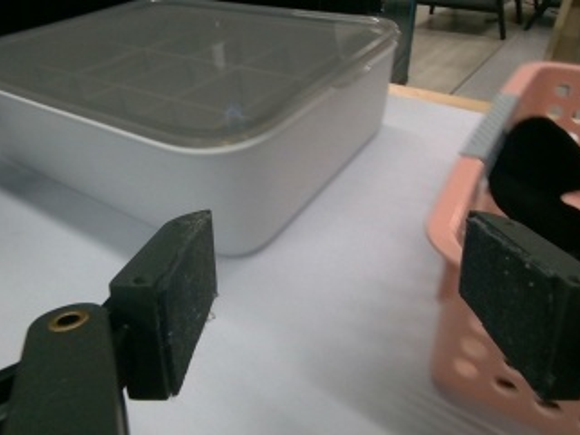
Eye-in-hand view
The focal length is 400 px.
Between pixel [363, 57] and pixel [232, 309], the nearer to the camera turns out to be pixel [232, 309].
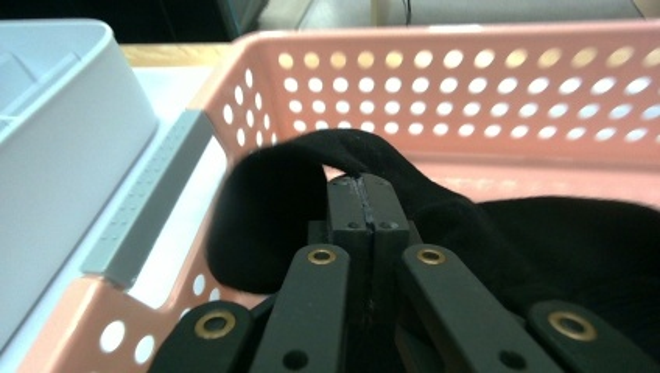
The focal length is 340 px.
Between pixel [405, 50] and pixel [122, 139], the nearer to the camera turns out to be pixel [405, 50].
